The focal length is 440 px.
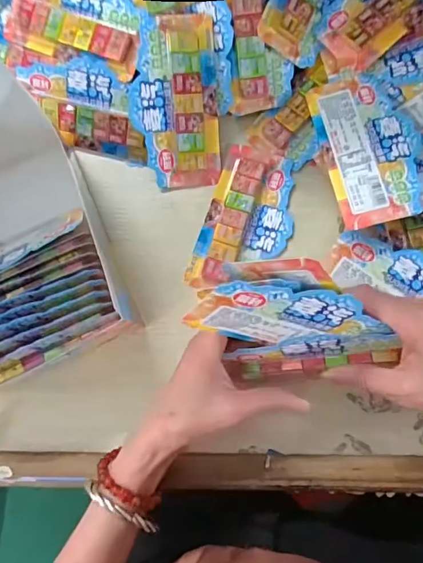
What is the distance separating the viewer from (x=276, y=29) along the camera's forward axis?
388mm

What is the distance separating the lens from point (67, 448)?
393 mm

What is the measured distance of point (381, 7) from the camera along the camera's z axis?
15.28 inches

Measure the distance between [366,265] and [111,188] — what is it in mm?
244

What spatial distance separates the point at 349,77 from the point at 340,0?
7.3cm

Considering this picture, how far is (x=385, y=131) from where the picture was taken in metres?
0.38

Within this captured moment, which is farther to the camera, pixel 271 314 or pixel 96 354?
pixel 96 354

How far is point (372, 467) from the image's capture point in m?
0.36

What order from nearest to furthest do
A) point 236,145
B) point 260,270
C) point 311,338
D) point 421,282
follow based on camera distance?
point 260,270 < point 311,338 < point 421,282 < point 236,145

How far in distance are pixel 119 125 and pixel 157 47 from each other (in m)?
0.08

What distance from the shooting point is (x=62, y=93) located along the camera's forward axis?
0.41 m

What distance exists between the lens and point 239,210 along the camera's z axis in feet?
1.33

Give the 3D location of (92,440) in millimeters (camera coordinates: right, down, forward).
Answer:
(-108, 145, 396)

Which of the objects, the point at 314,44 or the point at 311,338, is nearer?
the point at 311,338

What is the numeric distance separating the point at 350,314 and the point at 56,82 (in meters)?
0.34

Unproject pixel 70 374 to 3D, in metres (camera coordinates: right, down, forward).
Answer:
(-0.131, 0.087, 0.404)

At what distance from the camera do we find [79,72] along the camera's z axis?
0.40 meters

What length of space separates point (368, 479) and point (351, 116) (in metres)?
0.31

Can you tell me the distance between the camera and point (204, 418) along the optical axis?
1.016ft

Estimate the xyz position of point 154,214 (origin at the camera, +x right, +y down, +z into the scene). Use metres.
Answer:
(-0.055, -0.064, 0.419)

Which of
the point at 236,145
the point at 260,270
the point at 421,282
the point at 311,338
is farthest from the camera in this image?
the point at 236,145

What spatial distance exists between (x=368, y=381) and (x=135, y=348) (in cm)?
20.5

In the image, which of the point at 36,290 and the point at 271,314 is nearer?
the point at 271,314
